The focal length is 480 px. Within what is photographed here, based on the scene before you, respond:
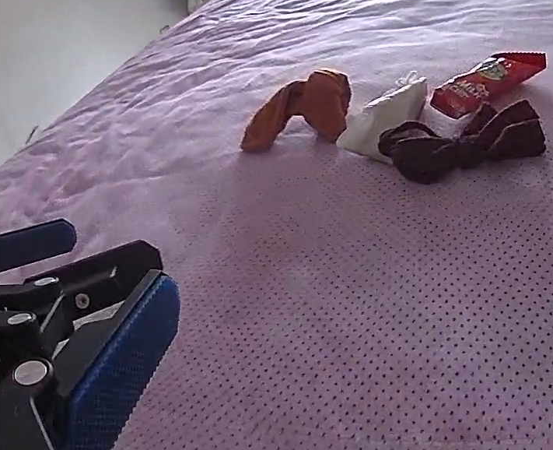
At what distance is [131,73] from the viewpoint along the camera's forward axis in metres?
0.802

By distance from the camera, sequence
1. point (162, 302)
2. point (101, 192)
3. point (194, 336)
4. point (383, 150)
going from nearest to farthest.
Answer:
point (162, 302), point (194, 336), point (383, 150), point (101, 192)

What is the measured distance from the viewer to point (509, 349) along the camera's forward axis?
0.185 metres

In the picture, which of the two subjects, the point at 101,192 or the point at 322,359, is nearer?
the point at 322,359

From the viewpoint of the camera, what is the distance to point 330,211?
30.3 cm

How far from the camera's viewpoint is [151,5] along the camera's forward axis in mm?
2050

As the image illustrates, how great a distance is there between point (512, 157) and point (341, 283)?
0.441ft

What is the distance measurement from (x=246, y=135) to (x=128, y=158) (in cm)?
16.2

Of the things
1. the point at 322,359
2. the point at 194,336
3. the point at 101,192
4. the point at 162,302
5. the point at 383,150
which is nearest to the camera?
the point at 162,302

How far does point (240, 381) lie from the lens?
0.744ft

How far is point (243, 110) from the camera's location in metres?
0.478

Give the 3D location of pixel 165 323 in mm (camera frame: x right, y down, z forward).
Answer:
(-27, 24, 111)

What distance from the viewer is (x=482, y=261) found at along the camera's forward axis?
0.746 ft

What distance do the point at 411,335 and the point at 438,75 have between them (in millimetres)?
273

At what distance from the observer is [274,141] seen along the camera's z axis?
0.393 meters

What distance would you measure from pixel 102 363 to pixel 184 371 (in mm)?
170

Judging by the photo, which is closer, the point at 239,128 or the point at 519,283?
the point at 519,283

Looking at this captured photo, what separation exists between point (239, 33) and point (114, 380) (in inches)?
30.45

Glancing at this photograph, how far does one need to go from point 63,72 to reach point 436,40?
62.49 inches

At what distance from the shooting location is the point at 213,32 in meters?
0.833

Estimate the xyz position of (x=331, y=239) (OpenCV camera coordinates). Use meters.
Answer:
(0.033, 0.009, 0.284)

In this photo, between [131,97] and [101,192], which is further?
[131,97]

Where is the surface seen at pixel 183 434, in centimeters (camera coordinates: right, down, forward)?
(-4.8, 10.2, 21.3)
